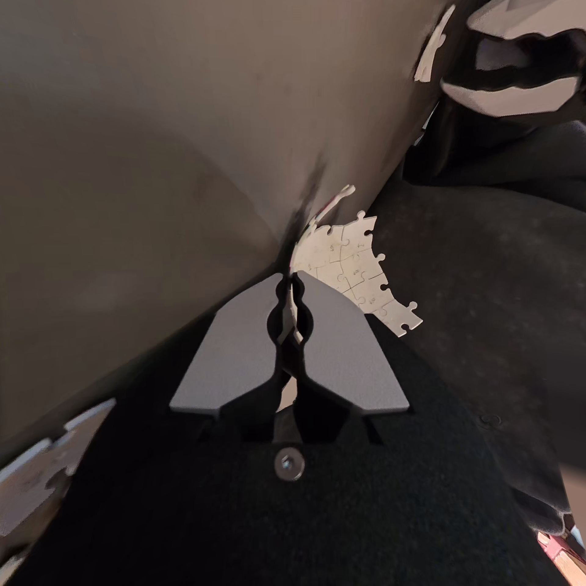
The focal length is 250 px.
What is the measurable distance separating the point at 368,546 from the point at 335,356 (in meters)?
0.043

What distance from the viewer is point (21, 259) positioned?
0.038 meters

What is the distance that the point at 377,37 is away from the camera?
0.301ft

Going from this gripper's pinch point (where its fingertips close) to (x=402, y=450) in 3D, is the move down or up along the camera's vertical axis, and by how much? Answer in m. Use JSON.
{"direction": "down", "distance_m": 0.045}

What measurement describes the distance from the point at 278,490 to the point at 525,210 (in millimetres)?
385

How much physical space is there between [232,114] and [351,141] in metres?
0.096

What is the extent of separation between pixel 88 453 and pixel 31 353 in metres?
0.025

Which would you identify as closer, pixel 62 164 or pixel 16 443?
pixel 62 164

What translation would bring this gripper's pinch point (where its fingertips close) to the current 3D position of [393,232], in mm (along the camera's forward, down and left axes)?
(184, -71, -135)

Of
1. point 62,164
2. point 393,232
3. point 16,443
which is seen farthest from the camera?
point 393,232

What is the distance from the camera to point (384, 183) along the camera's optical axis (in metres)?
0.310

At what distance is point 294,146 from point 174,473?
0.097 metres

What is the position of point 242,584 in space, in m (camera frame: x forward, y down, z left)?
(0.036, 0.043, 0.007)

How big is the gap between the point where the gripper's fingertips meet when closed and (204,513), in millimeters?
112

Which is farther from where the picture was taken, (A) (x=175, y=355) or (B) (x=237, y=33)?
(A) (x=175, y=355)

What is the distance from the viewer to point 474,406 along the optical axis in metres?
0.280

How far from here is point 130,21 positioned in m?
0.033

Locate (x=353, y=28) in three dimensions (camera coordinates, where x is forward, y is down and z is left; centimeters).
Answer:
(7.7, -8.3, -1.9)

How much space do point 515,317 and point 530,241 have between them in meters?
0.087

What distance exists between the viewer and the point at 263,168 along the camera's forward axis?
0.078m

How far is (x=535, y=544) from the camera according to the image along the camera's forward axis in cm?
4.3

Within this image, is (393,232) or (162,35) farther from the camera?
(393,232)

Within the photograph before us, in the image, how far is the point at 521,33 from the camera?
136 mm

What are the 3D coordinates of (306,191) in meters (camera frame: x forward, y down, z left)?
(0.116, -0.048, -0.006)

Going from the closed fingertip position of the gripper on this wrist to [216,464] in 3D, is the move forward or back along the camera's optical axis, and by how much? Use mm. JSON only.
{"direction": "back", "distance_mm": 94}

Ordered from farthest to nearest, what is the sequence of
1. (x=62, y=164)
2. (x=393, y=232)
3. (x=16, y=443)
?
(x=393, y=232) → (x=16, y=443) → (x=62, y=164)

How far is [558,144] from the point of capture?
0.861 feet
